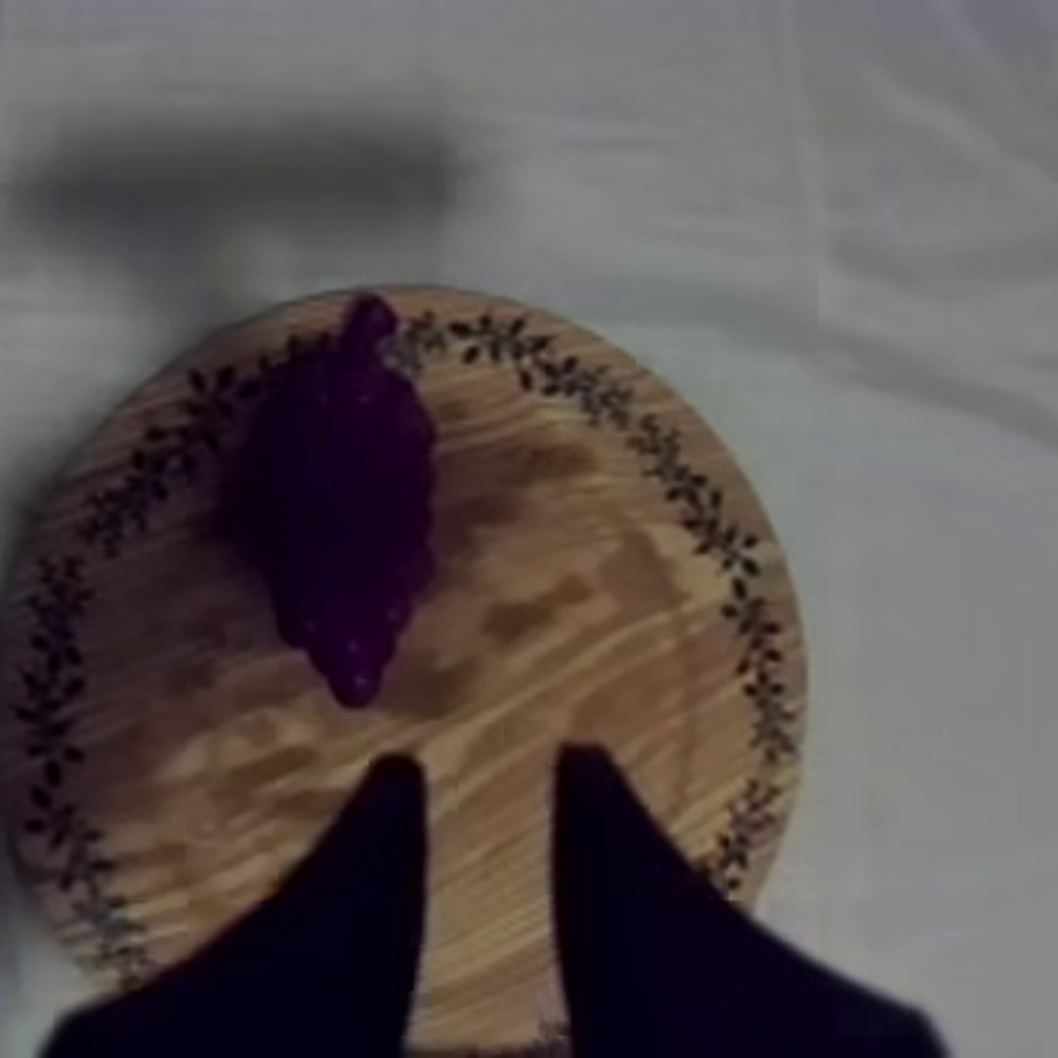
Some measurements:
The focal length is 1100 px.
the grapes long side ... 0.113 meters
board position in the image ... (600,648)
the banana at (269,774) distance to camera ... not in this picture
